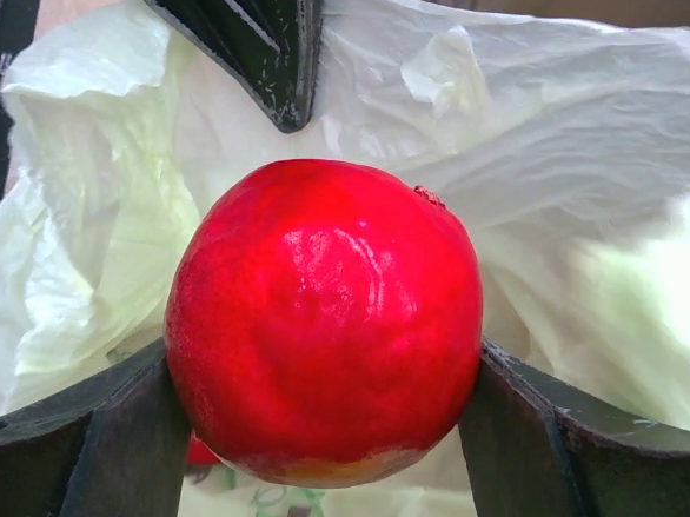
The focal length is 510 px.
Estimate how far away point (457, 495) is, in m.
0.23
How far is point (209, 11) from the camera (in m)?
0.17
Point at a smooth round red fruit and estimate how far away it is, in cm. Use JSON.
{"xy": [323, 311], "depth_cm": 9.3}
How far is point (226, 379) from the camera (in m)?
0.10
